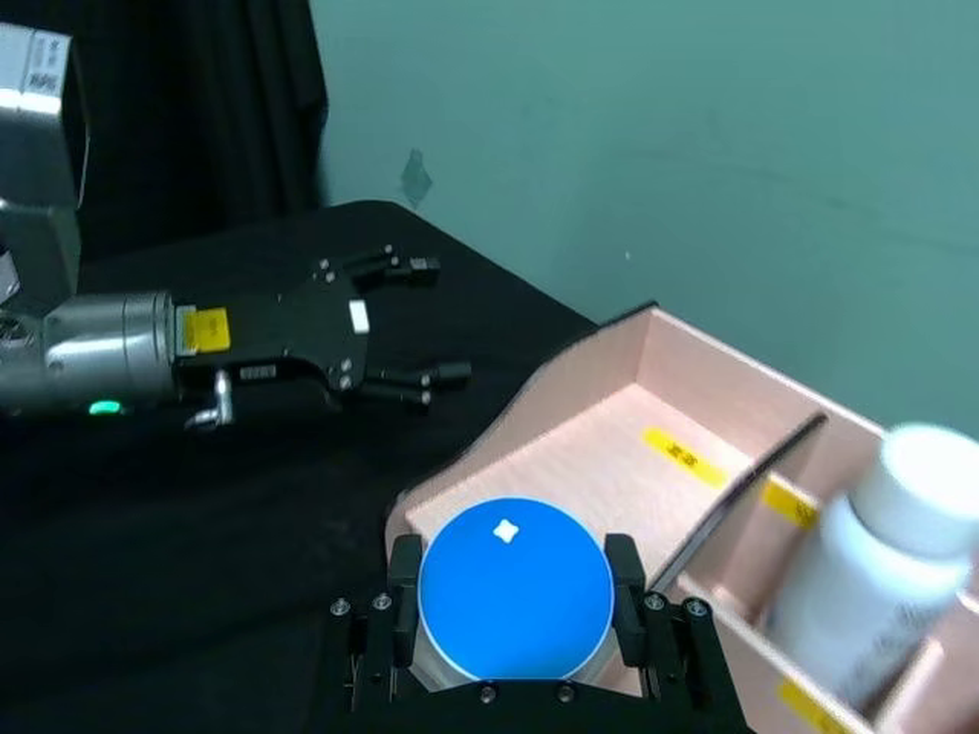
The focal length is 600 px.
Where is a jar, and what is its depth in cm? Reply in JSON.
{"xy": [517, 600], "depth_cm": 14.2}
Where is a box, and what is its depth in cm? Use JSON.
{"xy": [612, 415], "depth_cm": 35.3}
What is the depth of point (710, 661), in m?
0.123
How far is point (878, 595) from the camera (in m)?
0.187
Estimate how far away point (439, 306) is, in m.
0.603
